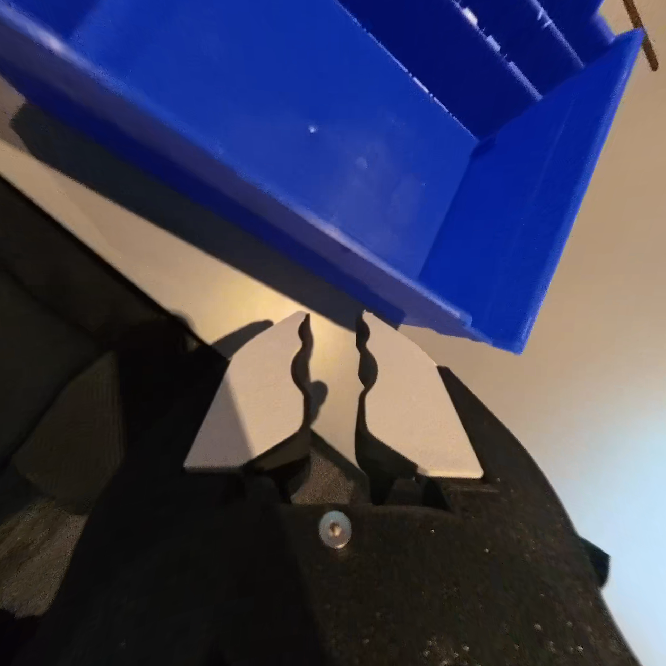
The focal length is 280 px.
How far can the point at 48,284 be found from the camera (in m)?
0.187

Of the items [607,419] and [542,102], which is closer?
[542,102]

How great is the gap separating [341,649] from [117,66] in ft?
0.881

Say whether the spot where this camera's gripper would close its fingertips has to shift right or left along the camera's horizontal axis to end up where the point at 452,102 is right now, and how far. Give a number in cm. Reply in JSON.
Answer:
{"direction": "right", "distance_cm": 10.2}

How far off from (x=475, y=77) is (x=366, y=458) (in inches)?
11.29

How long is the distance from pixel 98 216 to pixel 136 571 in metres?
0.193

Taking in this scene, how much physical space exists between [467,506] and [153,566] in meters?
0.056

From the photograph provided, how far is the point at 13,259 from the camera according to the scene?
175mm

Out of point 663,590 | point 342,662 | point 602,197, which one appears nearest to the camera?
point 342,662

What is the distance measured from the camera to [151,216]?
0.174m

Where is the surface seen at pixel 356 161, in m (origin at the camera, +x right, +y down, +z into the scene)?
(0.019, -0.134, 0.218)

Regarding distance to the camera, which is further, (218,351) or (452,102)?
(452,102)

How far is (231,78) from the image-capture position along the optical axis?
7.33 inches

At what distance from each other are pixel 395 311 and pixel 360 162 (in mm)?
126

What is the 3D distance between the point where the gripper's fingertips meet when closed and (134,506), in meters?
0.106

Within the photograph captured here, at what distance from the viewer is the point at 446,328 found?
160 mm

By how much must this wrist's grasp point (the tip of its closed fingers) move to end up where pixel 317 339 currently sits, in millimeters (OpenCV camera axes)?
(-11, 15, 68)

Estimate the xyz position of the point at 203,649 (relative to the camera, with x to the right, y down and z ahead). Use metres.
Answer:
(-0.017, 0.042, 0.037)

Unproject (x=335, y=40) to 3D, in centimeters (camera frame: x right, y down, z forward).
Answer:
(0.2, -21.9, 20.9)

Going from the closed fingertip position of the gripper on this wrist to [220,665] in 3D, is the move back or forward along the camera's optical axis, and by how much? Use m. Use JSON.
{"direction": "back", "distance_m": 0.107}

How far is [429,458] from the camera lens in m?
0.064

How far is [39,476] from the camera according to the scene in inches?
8.43

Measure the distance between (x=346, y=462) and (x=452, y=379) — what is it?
16.7 centimetres

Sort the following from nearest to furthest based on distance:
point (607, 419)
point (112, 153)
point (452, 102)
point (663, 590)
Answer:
point (112, 153)
point (452, 102)
point (607, 419)
point (663, 590)

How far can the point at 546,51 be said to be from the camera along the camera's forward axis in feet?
0.613

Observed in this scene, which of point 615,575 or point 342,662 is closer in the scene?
point 342,662

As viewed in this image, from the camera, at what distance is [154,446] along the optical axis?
0.066 metres
